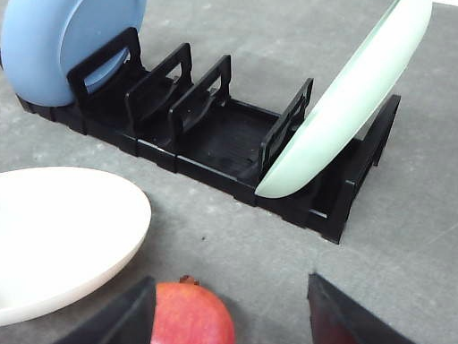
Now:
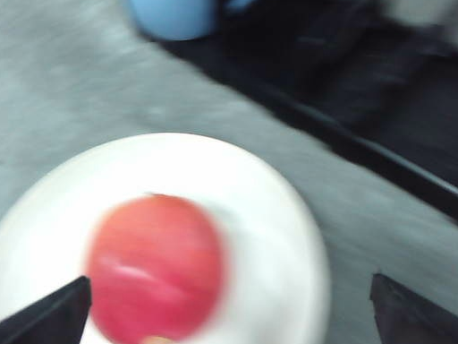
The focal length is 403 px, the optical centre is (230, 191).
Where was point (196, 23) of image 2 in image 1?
[61, 95]
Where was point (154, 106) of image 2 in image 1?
[37, 153]
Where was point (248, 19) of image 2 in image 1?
[102, 92]
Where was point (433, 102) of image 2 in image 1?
[223, 133]
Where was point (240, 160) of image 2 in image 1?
[95, 175]
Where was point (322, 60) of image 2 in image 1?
[150, 112]
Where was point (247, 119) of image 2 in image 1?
[105, 155]
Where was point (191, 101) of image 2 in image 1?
[65, 147]
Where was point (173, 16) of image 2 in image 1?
[43, 89]
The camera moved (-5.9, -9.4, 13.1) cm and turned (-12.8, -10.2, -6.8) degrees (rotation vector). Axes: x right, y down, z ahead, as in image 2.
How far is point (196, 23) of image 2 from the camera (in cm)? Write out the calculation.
In image 1: (61, 95)
Lens distortion: small
Without the rotation = (61, 95) rotated by (12.8, 10.2, 6.8) degrees = (148, -15)
Shift in x = 148 − 196 = -48 px
Pixels from centre = 148 − 230 = -82 px
Depth = (focal length × move right − pixels from centre × move ahead) ÷ shift = (403 × (-5.9) − (-82) × 13.1) ÷ (-48) = (-2377.7 − (-1074.2)) ÷ (-48) = -1303.5 ÷ (-48) = 27.2 cm
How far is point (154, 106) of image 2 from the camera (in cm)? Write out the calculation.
In image 1: (37, 153)
Lens distortion: small
Without the rotation = (37, 153) rotated by (12.8, 10.2, 6.8) degrees = (123, 46)
Shift in y = 46 − 106 = -60 px
Pixels from centre = 46 − 191 = -145 px
Depth = (focal length × move down − pixels from centre × move ahead) ÷ shift = (403 × (-9.4) − (-145) × 13.1) ÷ (-60) = (-3788.2 − (-1899.5)) ÷ (-60) = -1888.7 ÷ (-60) = 31.5 cm
